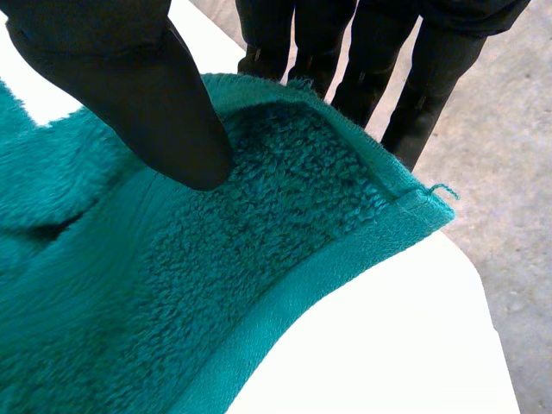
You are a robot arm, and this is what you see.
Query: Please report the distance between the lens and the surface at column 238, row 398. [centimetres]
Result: 18.0 centimeters
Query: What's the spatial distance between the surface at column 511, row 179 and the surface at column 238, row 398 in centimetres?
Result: 54.7 centimeters
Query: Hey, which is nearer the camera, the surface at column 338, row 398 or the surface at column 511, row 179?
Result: the surface at column 338, row 398
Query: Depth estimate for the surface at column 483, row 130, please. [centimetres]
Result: 52.1 centimeters
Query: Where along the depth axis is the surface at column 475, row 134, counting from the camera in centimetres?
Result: 52.6 centimeters
